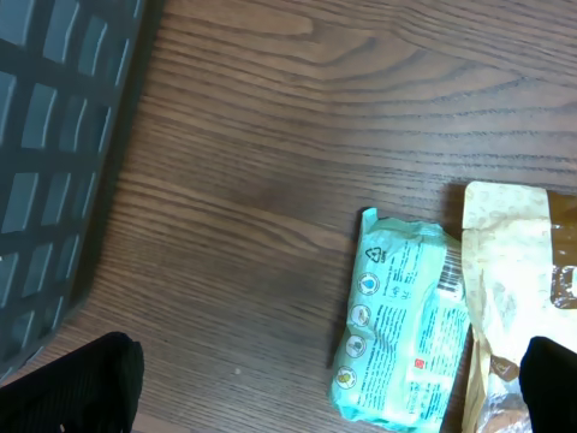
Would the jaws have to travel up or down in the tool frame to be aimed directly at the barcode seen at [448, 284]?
Shift down.

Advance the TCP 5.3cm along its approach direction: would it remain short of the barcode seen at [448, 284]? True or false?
True

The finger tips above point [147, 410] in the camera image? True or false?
True.

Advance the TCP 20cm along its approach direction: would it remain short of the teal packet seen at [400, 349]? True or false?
False

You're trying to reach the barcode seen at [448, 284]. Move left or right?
Right, I think.

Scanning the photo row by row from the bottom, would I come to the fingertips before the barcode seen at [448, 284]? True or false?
True.

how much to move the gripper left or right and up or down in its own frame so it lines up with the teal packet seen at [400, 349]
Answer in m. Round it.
Move 0.04m right and 0.10m down.

